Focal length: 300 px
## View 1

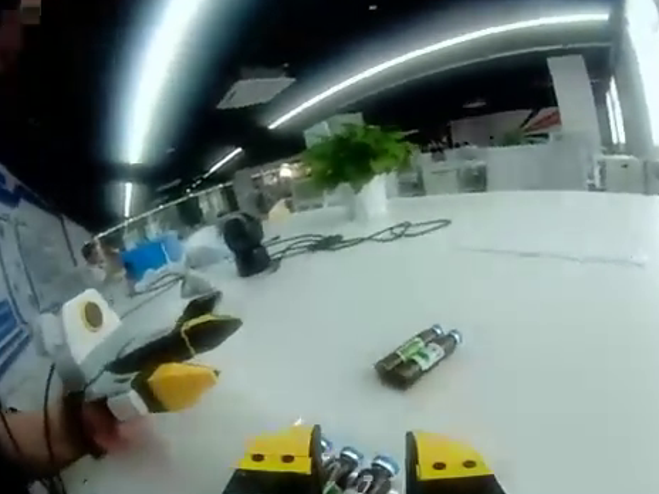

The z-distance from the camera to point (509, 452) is 11.8 centimeters.
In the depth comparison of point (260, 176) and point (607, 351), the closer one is point (607, 351).
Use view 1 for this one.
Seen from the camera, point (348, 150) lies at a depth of 87.9 centimeters.
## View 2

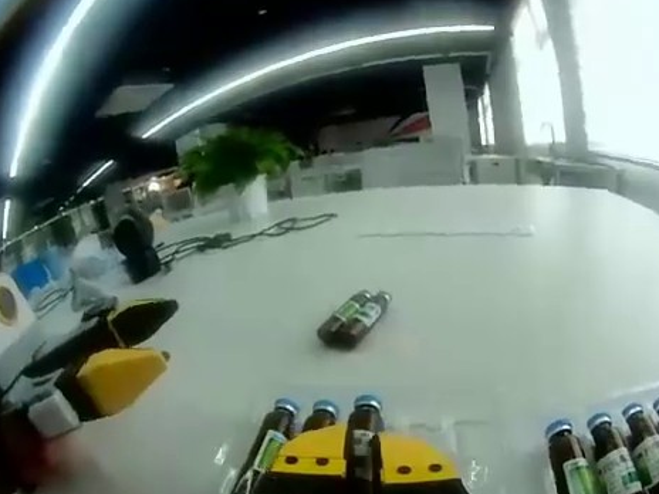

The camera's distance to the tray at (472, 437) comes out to 12.0 centimeters.
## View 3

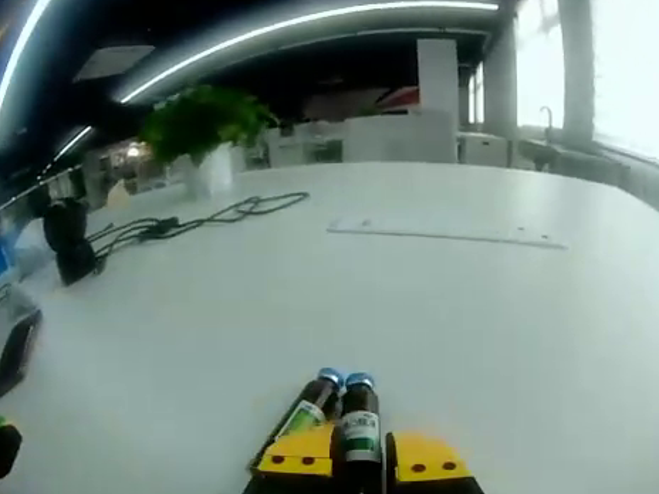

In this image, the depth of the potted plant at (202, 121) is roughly 65.5 centimeters.
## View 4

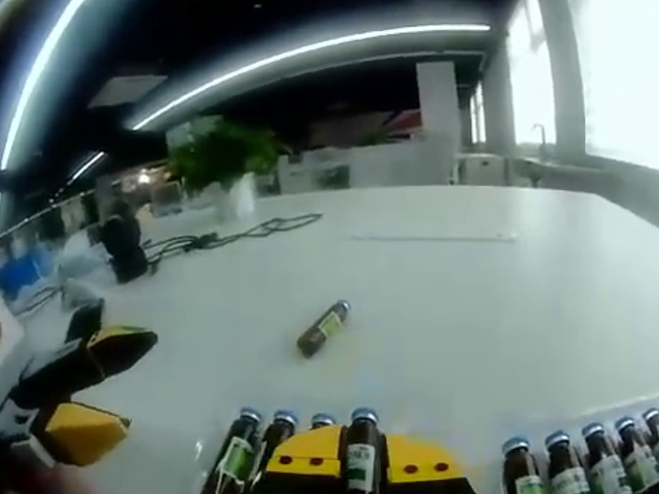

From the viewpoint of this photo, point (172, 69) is 343.5 centimeters away.
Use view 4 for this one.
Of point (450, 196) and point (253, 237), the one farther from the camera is point (450, 196).
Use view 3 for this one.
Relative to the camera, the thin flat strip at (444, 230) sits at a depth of 34.9 centimeters.
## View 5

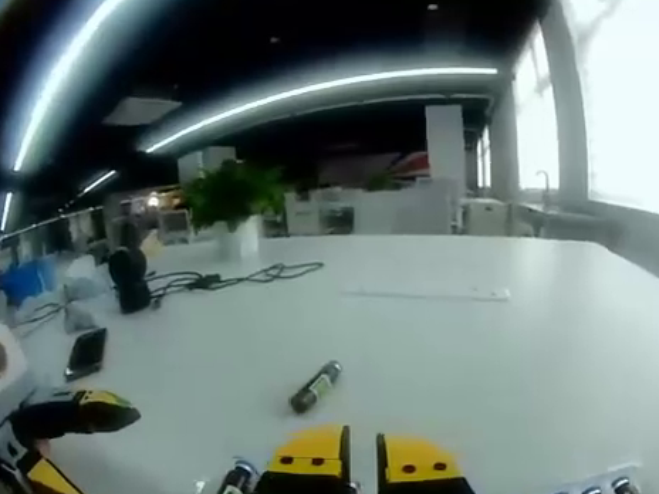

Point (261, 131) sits 542.8 centimeters from the camera.
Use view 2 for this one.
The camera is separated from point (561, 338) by 17.0 centimeters.
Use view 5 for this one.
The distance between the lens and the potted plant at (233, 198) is 88.4 centimeters.
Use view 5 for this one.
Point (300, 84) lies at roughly 410.2 centimeters from the camera.
